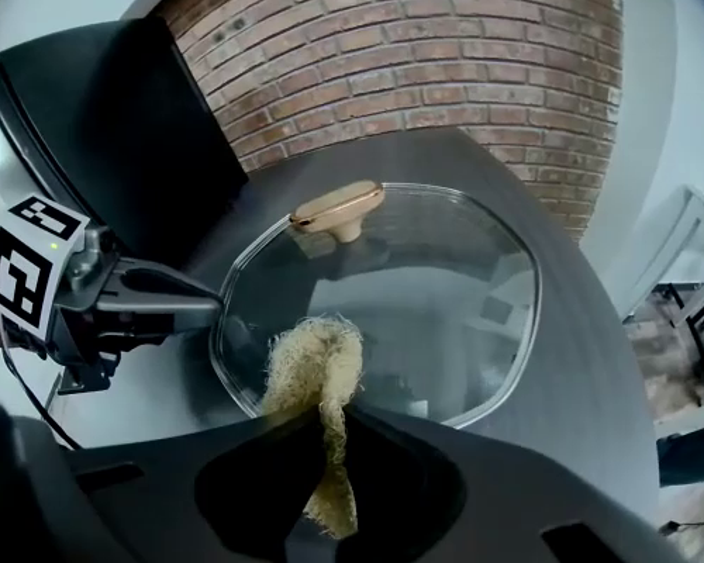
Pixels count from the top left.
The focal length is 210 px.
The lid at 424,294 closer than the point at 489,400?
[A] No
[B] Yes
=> A
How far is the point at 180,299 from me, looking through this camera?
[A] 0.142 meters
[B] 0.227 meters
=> A
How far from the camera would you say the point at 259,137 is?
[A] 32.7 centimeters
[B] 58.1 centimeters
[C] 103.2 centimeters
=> B
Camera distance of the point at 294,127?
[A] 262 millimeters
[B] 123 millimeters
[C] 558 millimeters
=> C
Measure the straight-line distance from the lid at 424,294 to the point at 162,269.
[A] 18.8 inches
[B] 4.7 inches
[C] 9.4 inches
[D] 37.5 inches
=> C
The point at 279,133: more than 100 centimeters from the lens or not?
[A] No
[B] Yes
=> A
